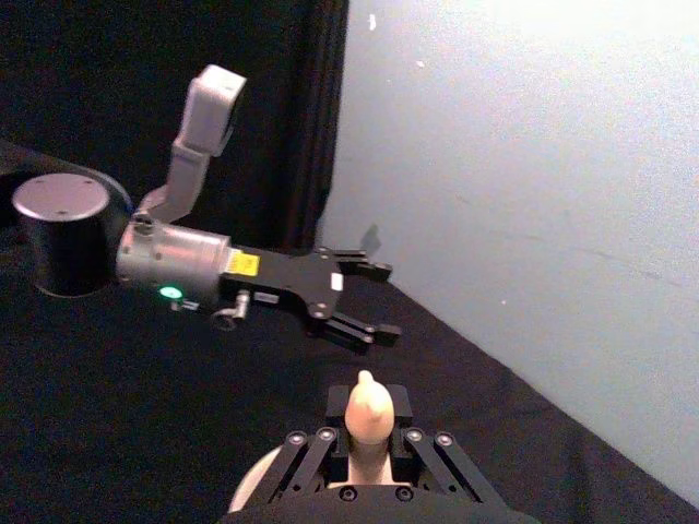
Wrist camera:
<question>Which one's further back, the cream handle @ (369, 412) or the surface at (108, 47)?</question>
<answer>The surface at (108, 47).</answer>
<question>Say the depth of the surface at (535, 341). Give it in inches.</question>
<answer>Approximately 20.5 inches.</answer>
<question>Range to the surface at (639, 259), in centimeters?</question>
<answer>Approximately 41.6 centimeters.</answer>
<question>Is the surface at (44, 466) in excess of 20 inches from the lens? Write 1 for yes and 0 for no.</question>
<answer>0</answer>
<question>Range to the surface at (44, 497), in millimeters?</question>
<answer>Approximately 282 millimeters.</answer>
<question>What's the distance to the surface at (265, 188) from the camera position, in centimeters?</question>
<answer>Approximately 97.2 centimeters.</answer>
